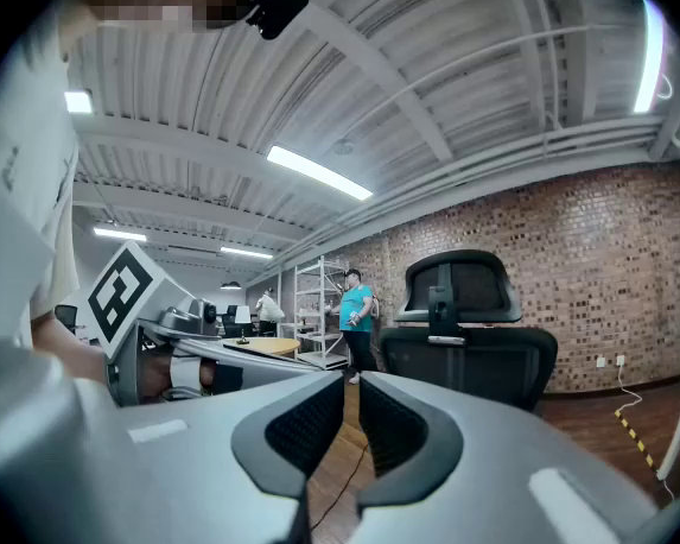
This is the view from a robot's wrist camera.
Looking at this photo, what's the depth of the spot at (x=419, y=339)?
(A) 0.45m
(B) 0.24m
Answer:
(A) 0.45m
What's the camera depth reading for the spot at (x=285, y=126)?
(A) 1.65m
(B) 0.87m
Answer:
(A) 1.65m
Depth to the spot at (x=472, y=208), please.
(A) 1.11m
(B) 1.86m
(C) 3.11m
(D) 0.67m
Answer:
(B) 1.86m
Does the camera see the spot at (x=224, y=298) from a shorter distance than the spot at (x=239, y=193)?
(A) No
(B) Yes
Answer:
(A) No
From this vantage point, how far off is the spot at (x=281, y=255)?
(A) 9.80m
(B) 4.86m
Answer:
(B) 4.86m
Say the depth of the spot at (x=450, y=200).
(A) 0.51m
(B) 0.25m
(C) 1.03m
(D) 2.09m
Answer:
(D) 2.09m
